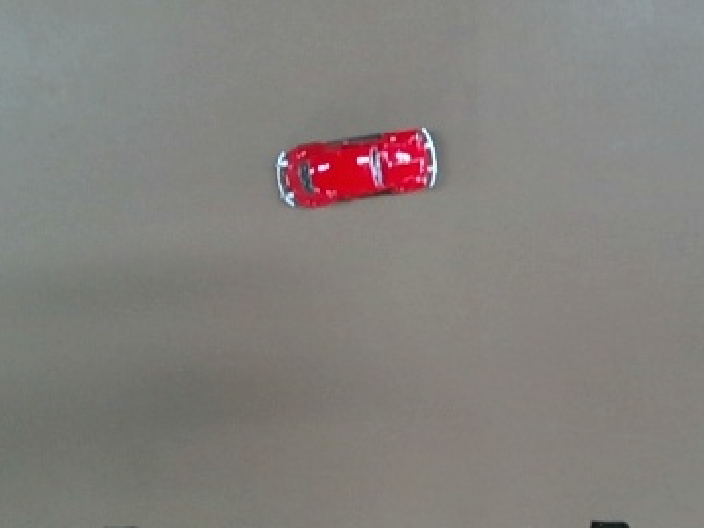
The toy at (355, 167) has a width of 4.2 centimeters.
Looking through the camera, the toy at (355, 167) is about 54.3 centimeters away.
At its longest, the toy at (355, 167) measures roughly 11.8 centimeters.
